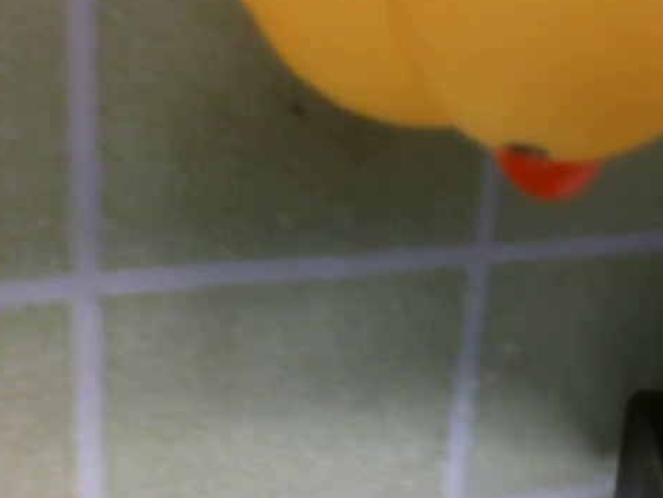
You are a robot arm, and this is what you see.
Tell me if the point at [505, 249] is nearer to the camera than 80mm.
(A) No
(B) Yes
A
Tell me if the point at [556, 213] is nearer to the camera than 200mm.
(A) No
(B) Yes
B
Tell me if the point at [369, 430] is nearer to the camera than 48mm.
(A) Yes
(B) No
B
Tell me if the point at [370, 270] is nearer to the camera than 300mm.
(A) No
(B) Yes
B
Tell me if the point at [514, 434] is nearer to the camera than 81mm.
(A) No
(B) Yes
A
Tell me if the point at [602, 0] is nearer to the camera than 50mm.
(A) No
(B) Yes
A
